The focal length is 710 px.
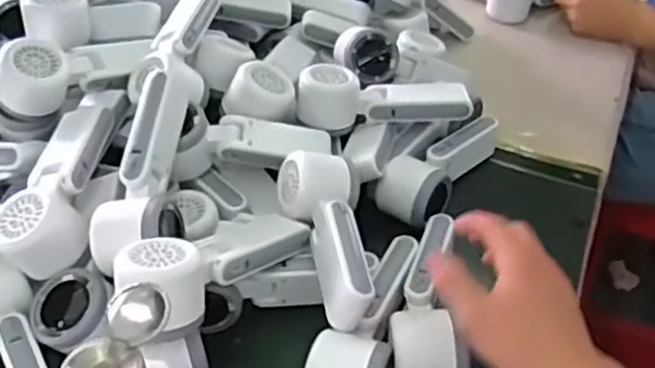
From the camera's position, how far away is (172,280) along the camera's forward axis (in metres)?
0.48

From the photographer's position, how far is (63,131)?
2.059 ft

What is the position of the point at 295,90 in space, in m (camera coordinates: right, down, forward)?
(-0.030, -0.089, 0.681)

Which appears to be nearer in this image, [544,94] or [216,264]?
[216,264]

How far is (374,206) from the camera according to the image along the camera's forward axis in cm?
65.8

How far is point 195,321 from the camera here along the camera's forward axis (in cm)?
50.9

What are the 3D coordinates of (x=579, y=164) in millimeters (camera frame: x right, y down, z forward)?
(267, -20, 740)

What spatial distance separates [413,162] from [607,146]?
0.26 metres

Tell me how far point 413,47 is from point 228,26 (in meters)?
0.21

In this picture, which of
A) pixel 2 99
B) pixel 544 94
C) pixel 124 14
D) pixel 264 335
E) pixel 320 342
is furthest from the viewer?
pixel 544 94

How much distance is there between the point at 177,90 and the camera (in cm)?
59.6

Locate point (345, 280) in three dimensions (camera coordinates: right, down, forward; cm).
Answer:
(1.3, 6.8, 50.8)

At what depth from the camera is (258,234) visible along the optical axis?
0.56m

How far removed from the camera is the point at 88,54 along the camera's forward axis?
2.211ft

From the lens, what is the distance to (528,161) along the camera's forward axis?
2.464ft

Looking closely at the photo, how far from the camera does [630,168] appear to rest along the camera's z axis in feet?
3.19

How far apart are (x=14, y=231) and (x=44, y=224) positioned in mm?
21

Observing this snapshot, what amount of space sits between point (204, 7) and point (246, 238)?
0.29 m

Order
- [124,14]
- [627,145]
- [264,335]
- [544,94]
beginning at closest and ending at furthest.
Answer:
1. [264,335]
2. [124,14]
3. [544,94]
4. [627,145]

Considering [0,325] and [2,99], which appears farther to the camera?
[2,99]

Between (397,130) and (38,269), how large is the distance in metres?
0.35

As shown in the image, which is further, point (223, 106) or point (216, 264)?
point (223, 106)

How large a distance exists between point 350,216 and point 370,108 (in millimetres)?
158
